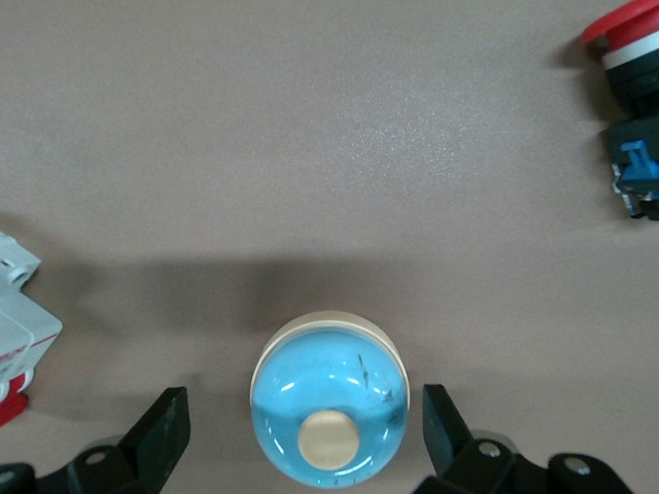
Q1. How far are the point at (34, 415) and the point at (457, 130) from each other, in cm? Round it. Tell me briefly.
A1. Straight line: 21 cm.

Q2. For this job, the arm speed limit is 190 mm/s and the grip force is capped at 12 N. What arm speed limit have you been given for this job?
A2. 190 mm/s

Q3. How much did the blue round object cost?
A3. I can't tell its price from the picture.

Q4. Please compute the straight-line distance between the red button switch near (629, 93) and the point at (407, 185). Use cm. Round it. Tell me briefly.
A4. They're about 8 cm apart.

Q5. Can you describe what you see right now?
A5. I see a plain greyish surface with a shiny blue round object between my black gripper fingers, a red-topped push button with a black and blue base at the upper right, and part of a white and red device at the left edge.

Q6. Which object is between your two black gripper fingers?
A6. The round blue object with a cream rim and a cream center is between them.

